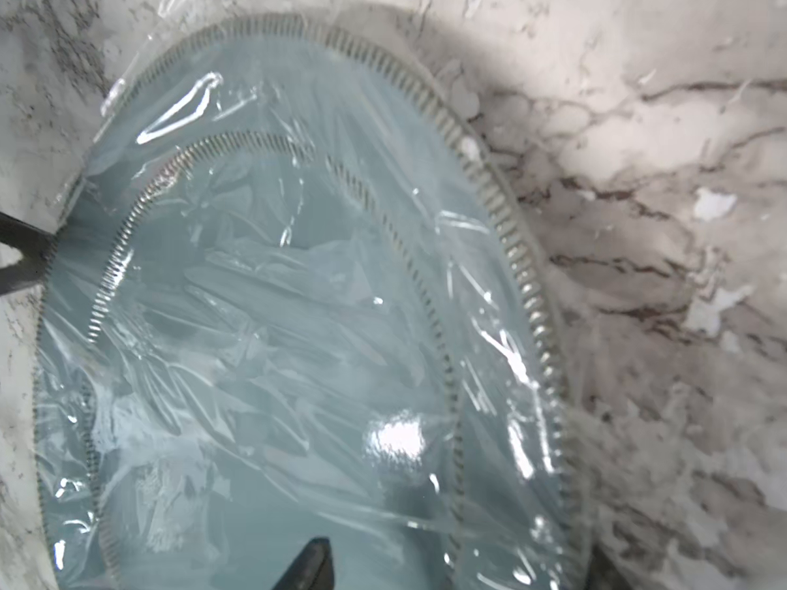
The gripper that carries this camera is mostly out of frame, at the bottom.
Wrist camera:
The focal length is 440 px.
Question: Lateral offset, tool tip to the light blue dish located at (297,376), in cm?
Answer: 4.1 centimetres to the left

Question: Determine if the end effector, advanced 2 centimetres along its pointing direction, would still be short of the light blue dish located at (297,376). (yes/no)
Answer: yes

